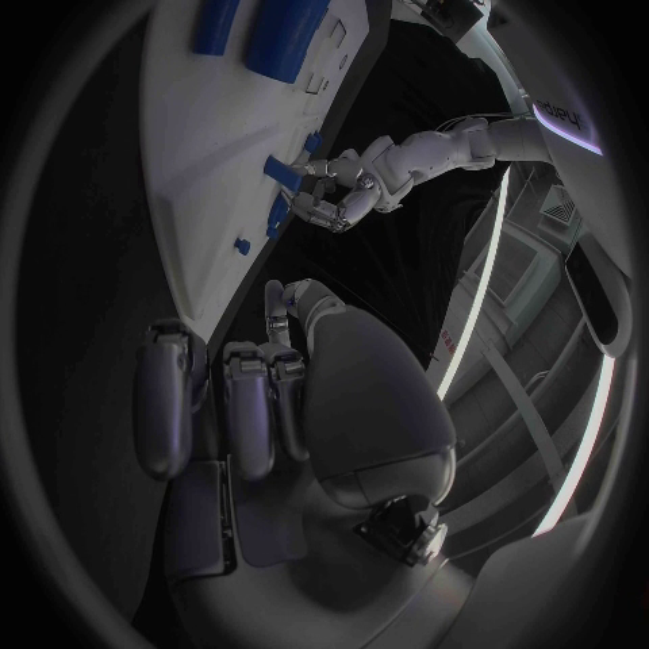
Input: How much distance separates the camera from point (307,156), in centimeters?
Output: 31.7 centimeters.
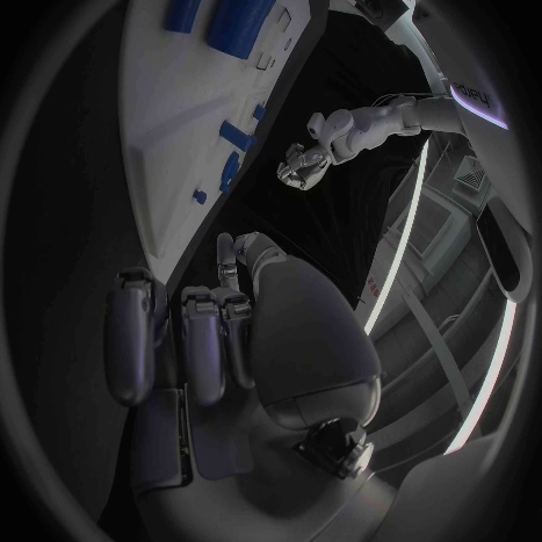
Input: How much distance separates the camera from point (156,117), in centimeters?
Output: 6.4 centimeters.
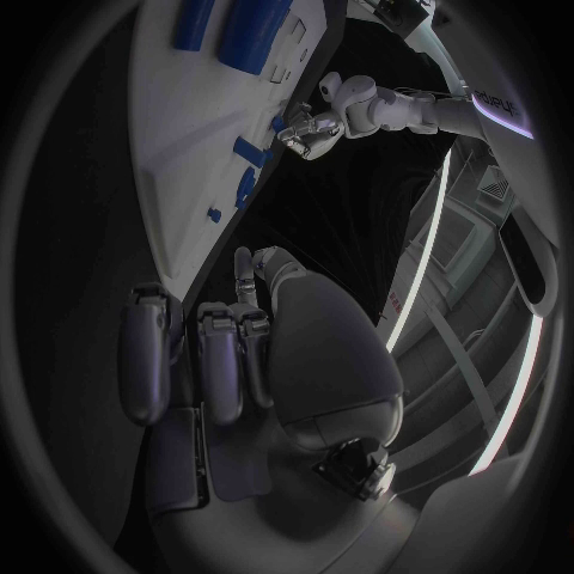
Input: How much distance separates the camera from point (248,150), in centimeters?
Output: 15.2 centimeters.
